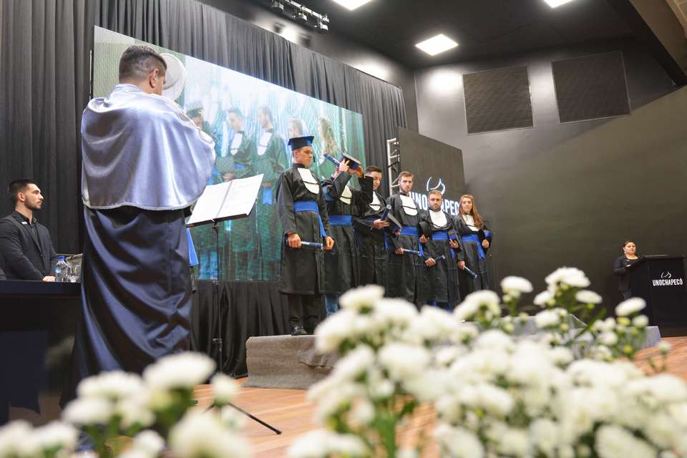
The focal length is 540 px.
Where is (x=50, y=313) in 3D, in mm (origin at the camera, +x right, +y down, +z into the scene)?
(-1080, 310, 2002)

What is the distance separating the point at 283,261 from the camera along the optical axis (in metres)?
4.18

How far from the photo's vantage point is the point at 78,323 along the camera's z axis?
1873 mm

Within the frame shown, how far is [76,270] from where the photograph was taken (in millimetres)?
2213

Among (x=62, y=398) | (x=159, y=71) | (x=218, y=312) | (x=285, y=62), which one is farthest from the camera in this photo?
(x=285, y=62)

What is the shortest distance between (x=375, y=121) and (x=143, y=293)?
6817mm

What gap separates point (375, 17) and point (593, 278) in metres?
5.26

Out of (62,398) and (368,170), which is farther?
(368,170)

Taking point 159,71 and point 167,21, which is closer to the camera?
point 159,71

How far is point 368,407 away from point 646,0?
743 centimetres

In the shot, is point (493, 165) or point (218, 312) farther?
point (493, 165)

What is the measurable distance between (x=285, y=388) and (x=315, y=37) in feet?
18.7

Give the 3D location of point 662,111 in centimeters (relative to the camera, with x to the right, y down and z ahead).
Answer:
(494, -181, 842)

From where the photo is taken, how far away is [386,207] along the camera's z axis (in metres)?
4.96

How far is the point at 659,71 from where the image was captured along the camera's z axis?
8531mm

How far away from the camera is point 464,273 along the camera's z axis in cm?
661

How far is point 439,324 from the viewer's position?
36cm

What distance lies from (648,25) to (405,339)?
7.65 metres

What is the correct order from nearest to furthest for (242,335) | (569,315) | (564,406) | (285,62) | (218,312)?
(564,406), (569,315), (218,312), (242,335), (285,62)

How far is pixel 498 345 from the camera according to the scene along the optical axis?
430 millimetres

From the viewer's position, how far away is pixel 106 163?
79.0 inches

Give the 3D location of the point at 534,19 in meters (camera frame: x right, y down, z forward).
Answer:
(2.93, -3.20, 8.32)

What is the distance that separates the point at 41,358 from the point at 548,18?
8.46 metres
